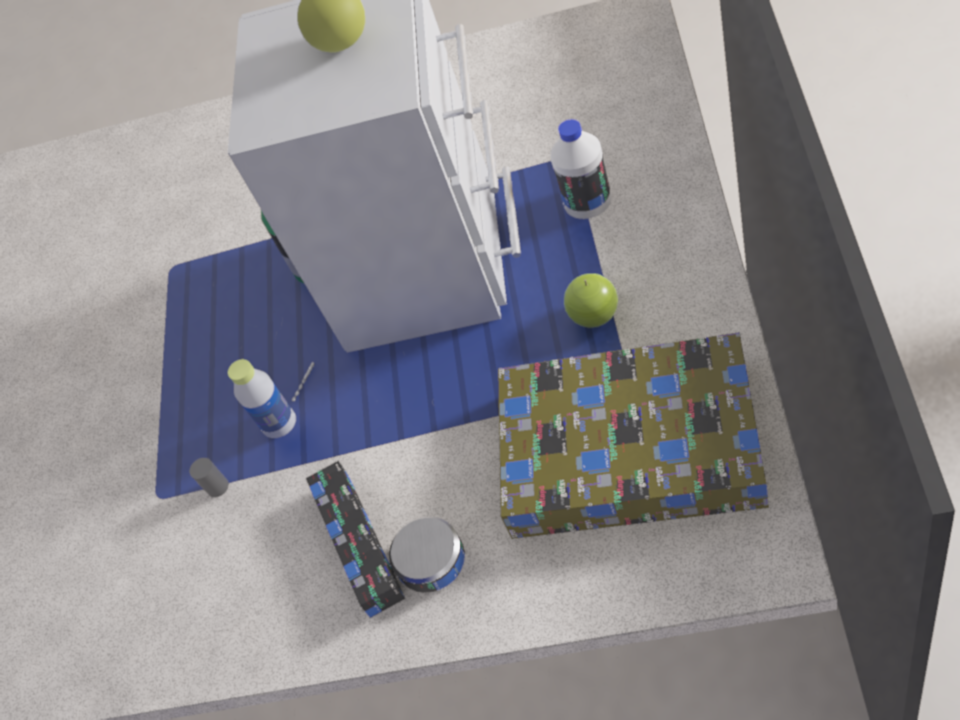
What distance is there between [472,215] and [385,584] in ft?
1.482

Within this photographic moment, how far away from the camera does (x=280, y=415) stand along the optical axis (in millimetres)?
1473

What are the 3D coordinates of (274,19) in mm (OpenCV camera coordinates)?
(-251, -416, 1383)

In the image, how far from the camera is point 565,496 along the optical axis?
4.188ft

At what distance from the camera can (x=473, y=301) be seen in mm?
1488

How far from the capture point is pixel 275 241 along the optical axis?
158.4 cm

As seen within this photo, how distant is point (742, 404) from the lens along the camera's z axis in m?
1.287

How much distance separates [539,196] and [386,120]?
17.47 inches

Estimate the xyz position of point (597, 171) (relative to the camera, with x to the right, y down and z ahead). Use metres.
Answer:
(0.158, -0.254, 1.526)

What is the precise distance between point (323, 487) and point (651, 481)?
405 millimetres

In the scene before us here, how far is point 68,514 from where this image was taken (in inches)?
59.62

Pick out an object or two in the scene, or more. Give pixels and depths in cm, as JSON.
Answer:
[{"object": "cylinder", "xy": [209, 477], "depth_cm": 143.4}]

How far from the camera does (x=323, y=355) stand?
156.2 centimetres

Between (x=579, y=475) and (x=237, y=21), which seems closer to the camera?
(x=579, y=475)

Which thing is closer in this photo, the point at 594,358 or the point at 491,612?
the point at 491,612

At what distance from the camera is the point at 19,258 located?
6.057ft

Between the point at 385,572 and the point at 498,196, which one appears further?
the point at 498,196

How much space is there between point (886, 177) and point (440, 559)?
1.675m
